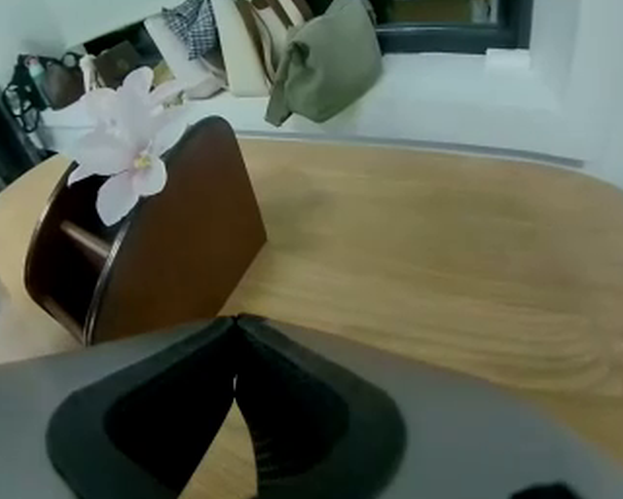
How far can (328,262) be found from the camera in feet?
0.777

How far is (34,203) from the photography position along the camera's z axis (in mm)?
339

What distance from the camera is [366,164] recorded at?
29.9cm

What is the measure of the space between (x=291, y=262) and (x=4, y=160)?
1.734 m

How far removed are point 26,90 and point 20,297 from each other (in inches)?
64.81

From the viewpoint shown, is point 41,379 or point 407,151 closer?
point 41,379

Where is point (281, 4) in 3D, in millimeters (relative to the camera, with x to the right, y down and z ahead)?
(-47, -601, 572)

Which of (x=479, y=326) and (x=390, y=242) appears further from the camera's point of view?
(x=390, y=242)

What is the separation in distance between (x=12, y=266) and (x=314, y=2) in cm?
86.4

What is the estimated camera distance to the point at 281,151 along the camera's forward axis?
334mm

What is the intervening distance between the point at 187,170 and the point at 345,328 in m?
0.142

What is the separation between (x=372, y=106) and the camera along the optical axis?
553mm

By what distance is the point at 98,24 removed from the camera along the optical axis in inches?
28.09

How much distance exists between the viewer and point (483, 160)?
27.9 cm

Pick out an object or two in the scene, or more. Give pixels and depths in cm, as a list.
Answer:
- box (170, 238): 14.9 cm

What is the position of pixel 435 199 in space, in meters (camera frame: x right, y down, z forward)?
(0.110, -0.040, 0.260)

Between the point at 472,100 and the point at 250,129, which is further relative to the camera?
the point at 250,129

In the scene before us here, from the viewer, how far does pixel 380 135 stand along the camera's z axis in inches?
23.70
